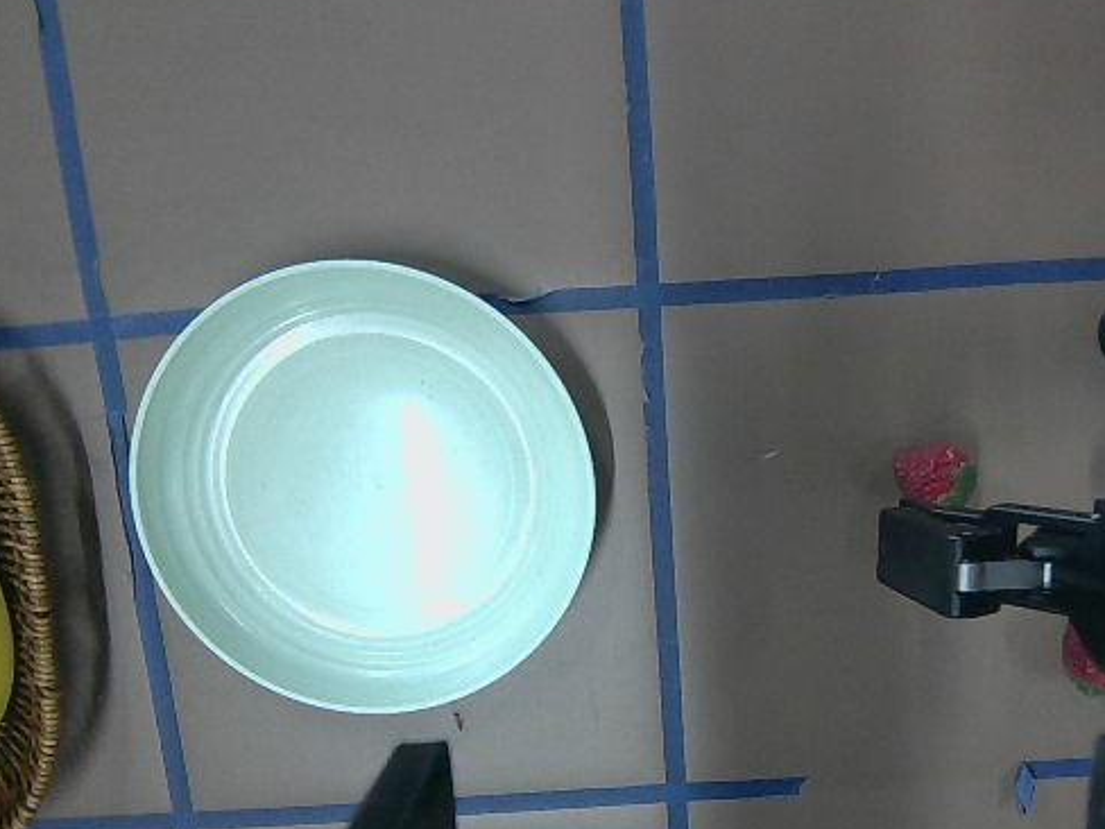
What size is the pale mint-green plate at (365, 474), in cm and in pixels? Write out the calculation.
Actual size ≈ 19.9 cm
Edges: (195, 320), (528, 653)
Size in pixels = √((528 − 195)² + (653 − 320)²) = 471 px
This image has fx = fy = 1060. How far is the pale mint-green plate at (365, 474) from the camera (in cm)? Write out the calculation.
Depth = focal length × actual size / size in pixels = 1060 × 19.9 / 471 = 44.8 cm
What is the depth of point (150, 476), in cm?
45.5
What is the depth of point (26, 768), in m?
0.473
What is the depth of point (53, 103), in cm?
43.8
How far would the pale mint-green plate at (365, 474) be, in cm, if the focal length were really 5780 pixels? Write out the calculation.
Depth = focal length × actual size / size in pixels = 5780 × 19.9 / 471 = 244.2 cm
